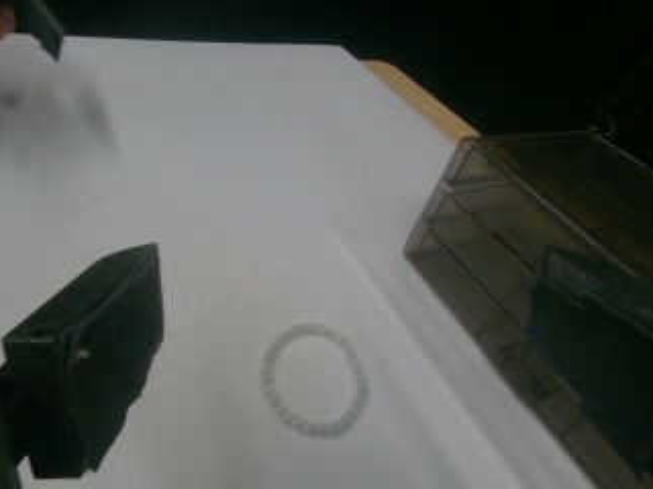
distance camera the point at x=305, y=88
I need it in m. Estimated at 0.517 m.
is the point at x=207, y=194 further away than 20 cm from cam Yes
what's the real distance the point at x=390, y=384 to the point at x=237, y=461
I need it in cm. Somewhere around 9.7 cm.
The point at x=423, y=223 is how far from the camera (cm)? Depth: 31.9 cm.
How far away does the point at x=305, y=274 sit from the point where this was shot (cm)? Maybe 30.4 cm.
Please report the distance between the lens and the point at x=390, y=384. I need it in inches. The depth is 10.2 in.
